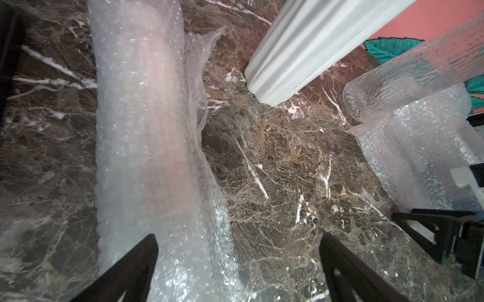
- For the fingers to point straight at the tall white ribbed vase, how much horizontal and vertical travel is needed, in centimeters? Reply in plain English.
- The gripper is lined up with the tall white ribbed vase once it moves 7.0 cm to the right and 10.7 cm up.
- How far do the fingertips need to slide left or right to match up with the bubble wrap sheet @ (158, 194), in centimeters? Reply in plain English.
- The off-center distance of the bubble wrap sheet @ (158, 194) from the gripper centerline is 6.1 cm to the left.
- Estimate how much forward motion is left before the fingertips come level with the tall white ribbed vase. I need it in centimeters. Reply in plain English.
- The along-axis distance from the fingertips to the tall white ribbed vase works out to 11.5 cm.
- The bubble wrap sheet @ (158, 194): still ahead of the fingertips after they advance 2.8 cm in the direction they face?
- Yes
